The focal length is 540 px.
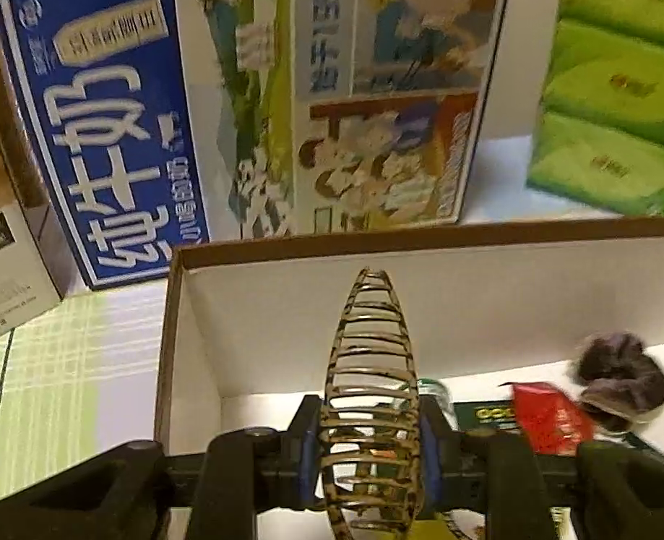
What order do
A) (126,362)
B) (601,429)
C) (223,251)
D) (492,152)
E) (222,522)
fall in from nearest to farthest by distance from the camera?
(222,522) < (223,251) < (601,429) < (126,362) < (492,152)

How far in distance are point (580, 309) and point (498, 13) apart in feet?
0.58

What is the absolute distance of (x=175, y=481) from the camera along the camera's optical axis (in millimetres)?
95

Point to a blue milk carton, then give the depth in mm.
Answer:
(255,93), 284 mm

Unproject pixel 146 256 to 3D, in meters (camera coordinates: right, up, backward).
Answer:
(-0.124, 0.009, -0.345)

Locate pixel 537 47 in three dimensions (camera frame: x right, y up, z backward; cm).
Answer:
(29.7, 33.0, -70.2)

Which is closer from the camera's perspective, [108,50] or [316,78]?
[108,50]

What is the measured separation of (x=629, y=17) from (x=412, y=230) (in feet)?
0.79

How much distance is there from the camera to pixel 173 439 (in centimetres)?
17.3

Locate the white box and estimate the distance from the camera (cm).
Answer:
(457, 281), 24.7 cm

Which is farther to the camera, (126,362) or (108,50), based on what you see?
(126,362)

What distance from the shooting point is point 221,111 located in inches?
11.26

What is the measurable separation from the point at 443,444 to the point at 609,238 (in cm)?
18.1

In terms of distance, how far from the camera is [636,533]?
0.06m

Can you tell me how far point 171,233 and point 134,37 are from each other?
13.4 cm

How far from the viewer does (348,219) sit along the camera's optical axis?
37.0 centimetres

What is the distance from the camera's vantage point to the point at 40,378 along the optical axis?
0.30 meters

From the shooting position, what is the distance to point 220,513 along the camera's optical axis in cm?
7.3

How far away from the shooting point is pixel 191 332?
9.11 inches
